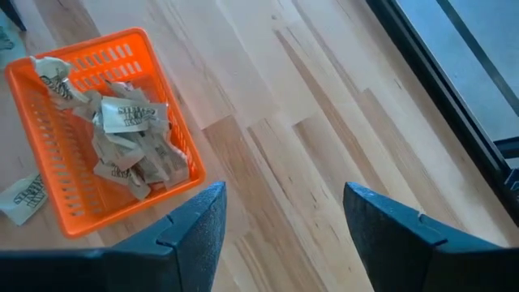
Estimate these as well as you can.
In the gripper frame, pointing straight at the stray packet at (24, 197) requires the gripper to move down.
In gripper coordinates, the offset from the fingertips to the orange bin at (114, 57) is 15 cm left, 5 cm up and 17 cm forward.
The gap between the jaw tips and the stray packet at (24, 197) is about 27 cm.
